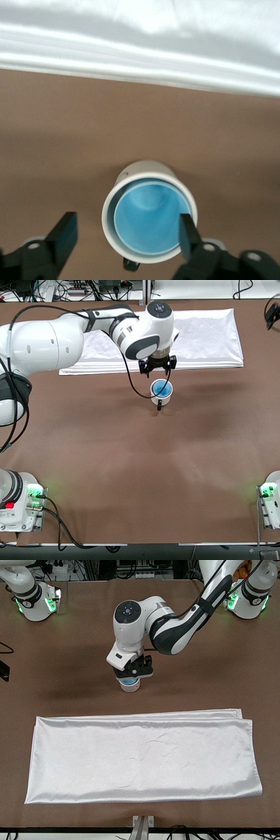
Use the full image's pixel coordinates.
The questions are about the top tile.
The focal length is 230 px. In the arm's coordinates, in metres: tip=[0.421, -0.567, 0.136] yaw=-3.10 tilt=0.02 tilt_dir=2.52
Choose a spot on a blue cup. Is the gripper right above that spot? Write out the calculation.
Blue cup: at (149, 218)
Spot straight below the gripper: (132, 179)
Gap right in the picture ≈ 0.019 m
Gap up in the picture ≈ -0.041 m
Picture right, in the arm's axes = (cos(yaw), sin(yaw)) = (cos(-3.10), sin(-3.10)) = (-0.999, -0.042)
Picture up, in the arm's axes = (-sin(yaw), cos(yaw)) = (0.042, -0.999)
Move = gap right × picture right + gap up × picture up = 0.019 × (-0.999, -0.042) + (-0.041) × (0.042, -0.999) = (-0.021, 0.040) m
New position = tip + move = (0.421, -0.567) + (-0.021, 0.040) = (0.400, -0.527) m
Distance to move = √((-0.021)² + 0.040²) = 0.045 m
Lined up (within 0.02 m)? 0.045 ≥ 0.02, so no
